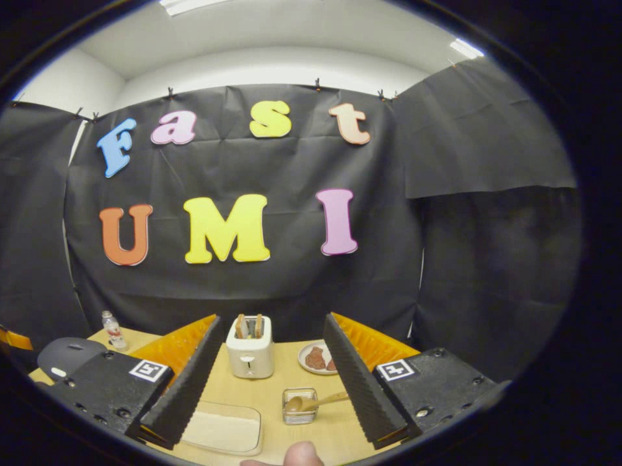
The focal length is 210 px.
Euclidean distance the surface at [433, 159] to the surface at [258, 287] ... 1.037 metres.
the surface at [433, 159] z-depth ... 0.810 metres.
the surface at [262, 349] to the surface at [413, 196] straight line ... 0.972 metres.
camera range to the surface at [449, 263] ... 0.781 metres.
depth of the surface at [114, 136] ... 0.593 metres.
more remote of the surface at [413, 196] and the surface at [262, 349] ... The surface at [413, 196].
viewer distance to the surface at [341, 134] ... 0.959 metres.
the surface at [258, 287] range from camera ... 0.817 metres.
